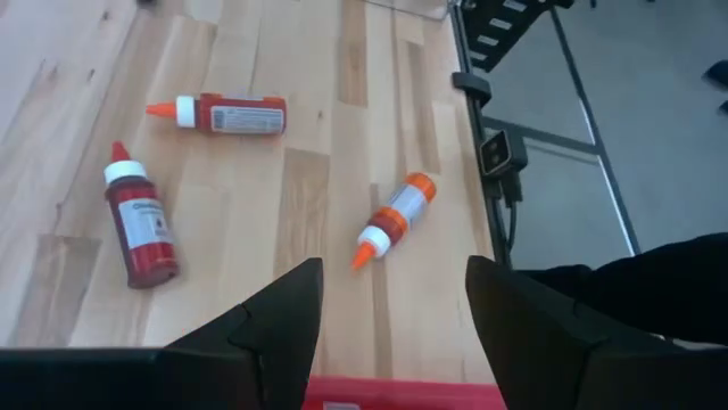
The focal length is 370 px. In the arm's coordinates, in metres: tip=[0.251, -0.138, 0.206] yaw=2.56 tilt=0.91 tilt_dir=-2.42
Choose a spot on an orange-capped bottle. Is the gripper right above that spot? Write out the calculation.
Orange-capped bottle: pixel (391, 216)
Going straight down, the gripper lands at: (289, 364)
Offset right in the image ≈ 0.075 m
Offset up in the image ≈ 0.126 m
Image right, in the arm's axes = (cos(yaw), sin(yaw)) = (cos(2.56), sin(2.56)) = (-0.836, 0.549)
Image up, in the arm's axes = (-sin(yaw), cos(yaw)) = (-0.549, -0.836)
Move = offset right * image right + offset up * image up = 0.075 * (-0.836, 0.549) + 0.126 * (-0.549, -0.836) = (-0.132, -0.064) m
Target = tip + move = (0.251, -0.138) + (-0.132, -0.064) = (0.119, -0.202) m
Length of the move = sqrt((-0.132)^2 + (-0.064)^2) = 0.147 m
Lined up (within 0.02 m)? 0.147 >= 0.02, so no
